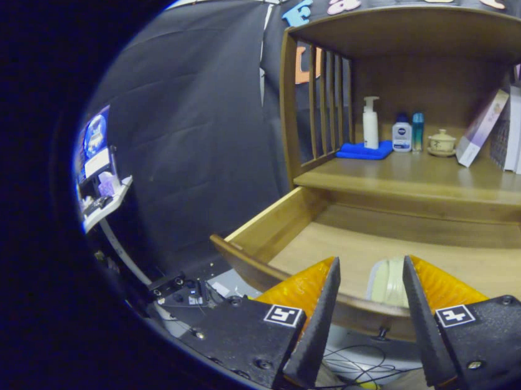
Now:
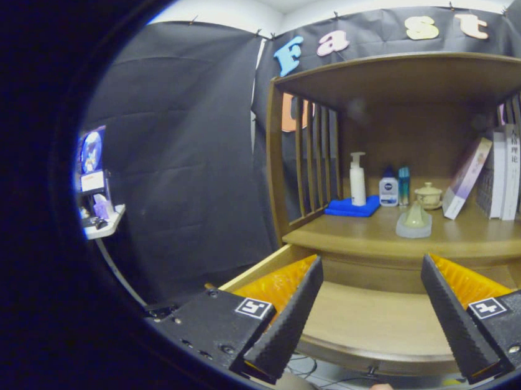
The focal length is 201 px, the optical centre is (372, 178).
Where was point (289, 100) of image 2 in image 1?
[301, 53]
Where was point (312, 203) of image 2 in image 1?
[324, 147]
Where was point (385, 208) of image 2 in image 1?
[398, 153]
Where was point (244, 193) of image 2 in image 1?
[255, 147]
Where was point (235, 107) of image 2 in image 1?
[244, 64]
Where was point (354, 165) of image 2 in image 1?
[367, 109]
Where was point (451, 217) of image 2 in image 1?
[465, 164]
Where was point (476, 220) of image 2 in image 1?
[490, 170]
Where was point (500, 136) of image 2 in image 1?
[517, 90]
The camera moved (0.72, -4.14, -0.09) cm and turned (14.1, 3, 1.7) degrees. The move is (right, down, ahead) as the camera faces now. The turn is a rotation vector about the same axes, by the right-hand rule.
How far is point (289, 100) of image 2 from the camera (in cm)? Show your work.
In image 1: (301, 53)
Lens distortion: too large to triangulate
Depth by eye ≈ 102.9 cm
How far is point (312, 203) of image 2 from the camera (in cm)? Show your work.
In image 1: (324, 147)
Lens distortion: too large to triangulate
Depth by eye ≈ 51.7 cm
